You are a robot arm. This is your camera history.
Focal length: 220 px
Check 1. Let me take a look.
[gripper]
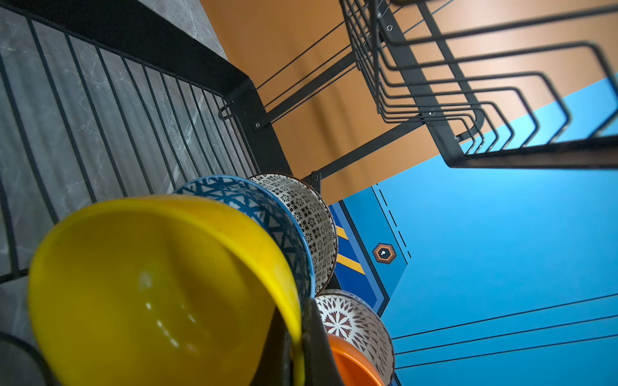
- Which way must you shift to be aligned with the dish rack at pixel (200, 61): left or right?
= left
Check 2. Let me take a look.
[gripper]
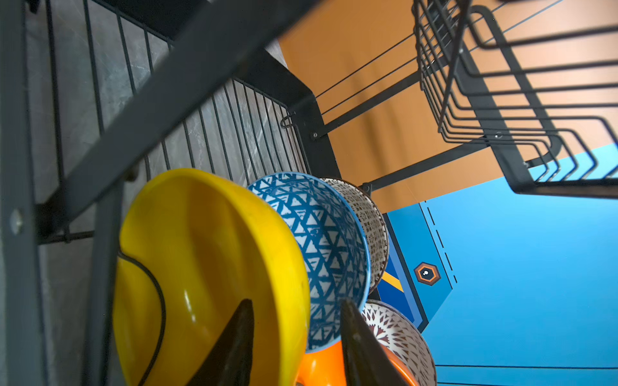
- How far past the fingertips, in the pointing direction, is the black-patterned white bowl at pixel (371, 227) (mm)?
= 93
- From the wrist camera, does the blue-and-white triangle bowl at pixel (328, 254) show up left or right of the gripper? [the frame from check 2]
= right
